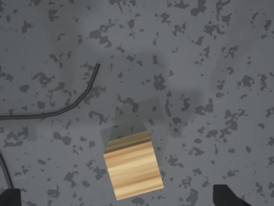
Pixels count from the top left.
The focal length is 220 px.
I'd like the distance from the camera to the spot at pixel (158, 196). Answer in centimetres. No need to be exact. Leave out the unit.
17

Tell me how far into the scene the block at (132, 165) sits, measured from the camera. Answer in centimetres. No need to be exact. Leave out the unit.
14

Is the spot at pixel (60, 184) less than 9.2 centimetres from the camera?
No.

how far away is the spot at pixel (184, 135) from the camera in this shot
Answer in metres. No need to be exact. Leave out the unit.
0.17

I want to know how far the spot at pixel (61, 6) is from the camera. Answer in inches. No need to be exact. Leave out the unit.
6

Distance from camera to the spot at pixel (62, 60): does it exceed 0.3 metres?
No.

